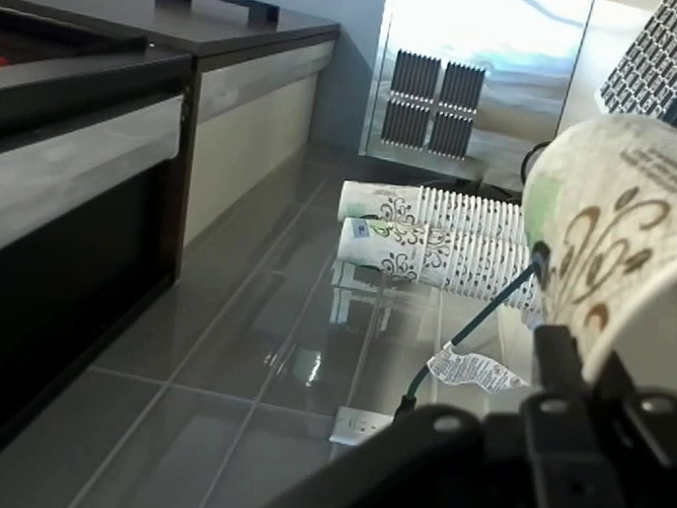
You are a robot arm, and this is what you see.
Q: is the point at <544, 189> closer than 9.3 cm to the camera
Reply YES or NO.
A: NO.
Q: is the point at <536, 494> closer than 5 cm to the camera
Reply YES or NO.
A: NO.
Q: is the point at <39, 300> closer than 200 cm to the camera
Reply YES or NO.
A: YES.
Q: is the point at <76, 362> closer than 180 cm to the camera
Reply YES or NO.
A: YES.
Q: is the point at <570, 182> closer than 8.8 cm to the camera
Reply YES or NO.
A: NO.
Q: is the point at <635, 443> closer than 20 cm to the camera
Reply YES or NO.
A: YES.
